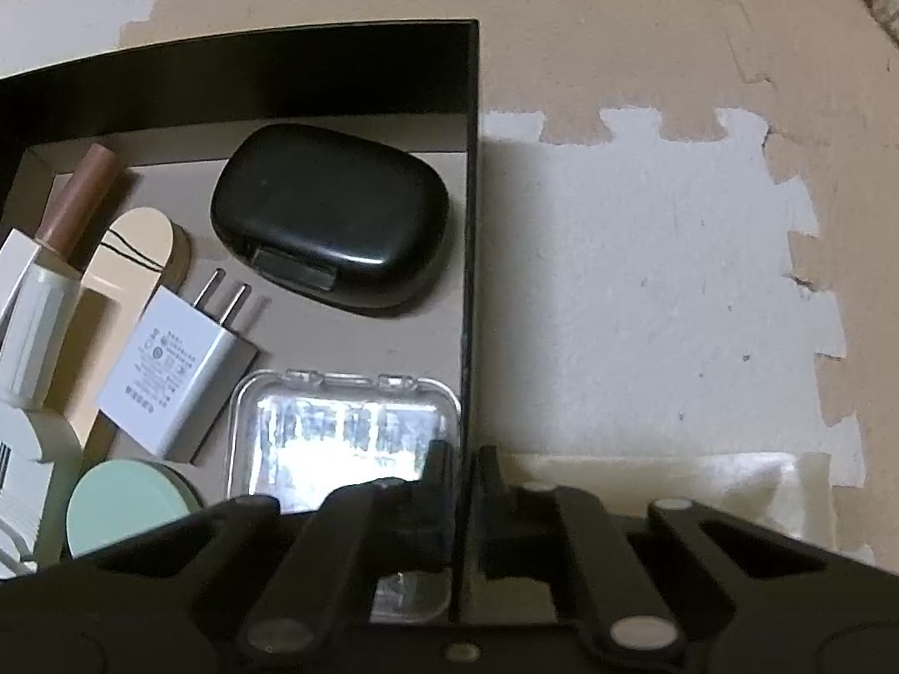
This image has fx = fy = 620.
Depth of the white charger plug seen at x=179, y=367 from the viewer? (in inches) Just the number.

6.9

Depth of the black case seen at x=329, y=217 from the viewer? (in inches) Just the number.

7.2

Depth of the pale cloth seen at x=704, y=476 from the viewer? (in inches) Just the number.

7.1

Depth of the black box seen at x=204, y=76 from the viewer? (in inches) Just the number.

7.1

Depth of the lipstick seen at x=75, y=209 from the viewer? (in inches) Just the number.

8.0

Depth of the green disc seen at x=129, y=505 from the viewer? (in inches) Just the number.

6.7

